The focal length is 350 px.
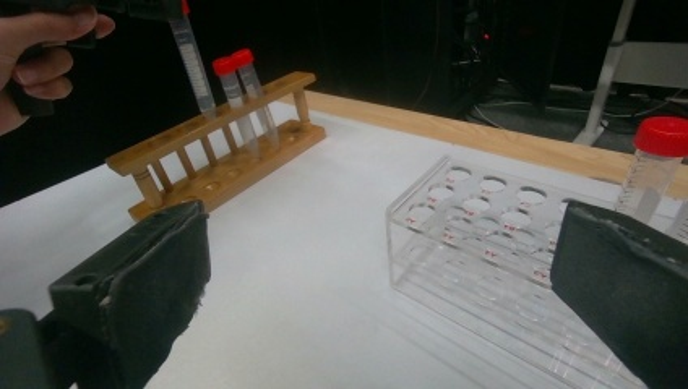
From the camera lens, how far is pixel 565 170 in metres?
0.375

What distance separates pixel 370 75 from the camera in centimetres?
163.4

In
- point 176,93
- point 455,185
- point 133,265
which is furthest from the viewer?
point 176,93

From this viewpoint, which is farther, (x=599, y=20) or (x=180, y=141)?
(x=599, y=20)

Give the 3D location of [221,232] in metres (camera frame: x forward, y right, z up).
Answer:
(0.340, -0.117, -0.037)

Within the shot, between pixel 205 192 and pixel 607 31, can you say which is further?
pixel 607 31

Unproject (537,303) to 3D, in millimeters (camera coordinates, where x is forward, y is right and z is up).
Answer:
(223, 124, -70)

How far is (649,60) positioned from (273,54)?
4.626 feet

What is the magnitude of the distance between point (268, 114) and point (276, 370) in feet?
0.919

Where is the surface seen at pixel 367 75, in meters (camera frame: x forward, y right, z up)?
(1.642, 0.113, 0.553)

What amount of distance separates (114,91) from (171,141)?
824 millimetres

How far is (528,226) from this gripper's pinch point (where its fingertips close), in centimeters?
12.7

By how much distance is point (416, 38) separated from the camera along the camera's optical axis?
1445 mm

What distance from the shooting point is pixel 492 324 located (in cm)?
22.5

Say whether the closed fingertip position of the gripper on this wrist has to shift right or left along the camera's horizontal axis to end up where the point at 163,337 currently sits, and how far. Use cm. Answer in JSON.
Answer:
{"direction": "left", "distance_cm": 4.4}

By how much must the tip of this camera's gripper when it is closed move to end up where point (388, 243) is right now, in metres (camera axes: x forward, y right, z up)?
(0.117, 0.021, -0.026)

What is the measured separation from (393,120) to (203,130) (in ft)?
0.950

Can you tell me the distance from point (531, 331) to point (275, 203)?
0.252 meters

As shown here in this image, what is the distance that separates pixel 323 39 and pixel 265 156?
1276 millimetres

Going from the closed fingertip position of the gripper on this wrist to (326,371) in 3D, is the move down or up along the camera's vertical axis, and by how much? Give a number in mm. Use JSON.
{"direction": "down", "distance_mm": 103}

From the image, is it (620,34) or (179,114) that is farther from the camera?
(620,34)

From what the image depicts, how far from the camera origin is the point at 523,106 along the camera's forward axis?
1.831 m

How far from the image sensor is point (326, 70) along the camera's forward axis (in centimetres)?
160.5

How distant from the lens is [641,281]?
0.218 ft

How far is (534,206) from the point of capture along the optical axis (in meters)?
0.207

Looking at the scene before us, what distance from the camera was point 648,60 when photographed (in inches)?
49.74

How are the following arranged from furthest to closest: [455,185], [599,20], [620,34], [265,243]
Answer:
[599,20] → [620,34] → [265,243] → [455,185]
